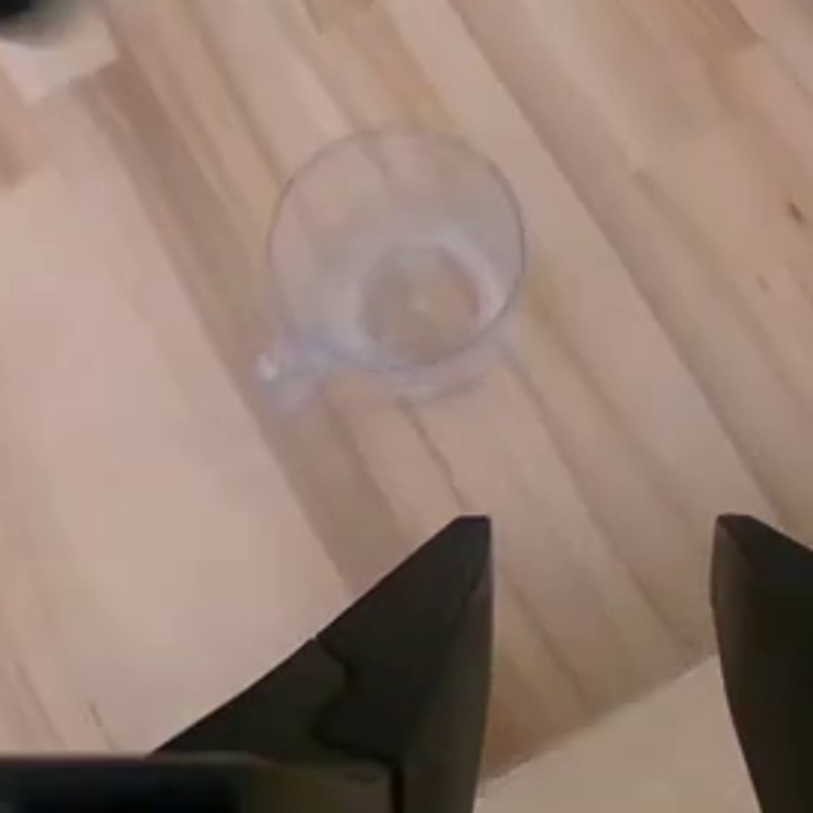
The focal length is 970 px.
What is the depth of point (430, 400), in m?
0.349
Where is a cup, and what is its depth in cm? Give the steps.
Pixel: (397, 269)
Opposite edges: (390, 129), (390, 388)
Apparent size = 388 - 129 = 259 px
True size ≈ 9.9 cm
Distance from the camera = focal length * true size / apparent size = 970 * 9.9 / 259 = 37.1 cm
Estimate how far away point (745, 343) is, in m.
0.353
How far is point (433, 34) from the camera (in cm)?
37.0
